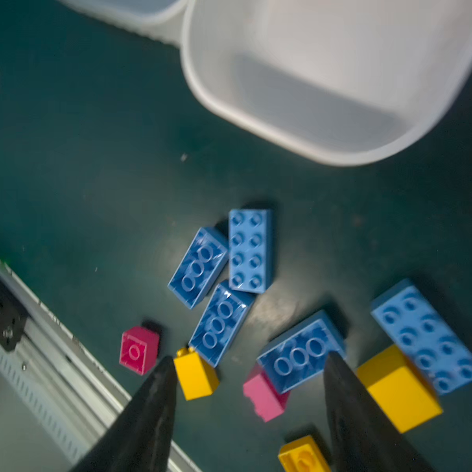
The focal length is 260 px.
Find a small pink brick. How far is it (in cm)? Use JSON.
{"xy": [270, 402], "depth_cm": 20.6}
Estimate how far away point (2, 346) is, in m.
0.39
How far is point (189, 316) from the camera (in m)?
0.27
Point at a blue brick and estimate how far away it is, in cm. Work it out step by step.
Pixel: (412, 321)
Endpoints: (407, 355), (446, 323)
Size in pixels = √((446 - 407)² + (355 - 323)²) = 50 px
Real size ≈ 3.1 cm
Depth = focal length × real size / size in pixels = 260 × 3.1 / 50 = 16.1 cm
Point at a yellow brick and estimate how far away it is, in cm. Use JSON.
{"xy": [401, 392], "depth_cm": 17.2}
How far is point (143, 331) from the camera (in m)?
0.27
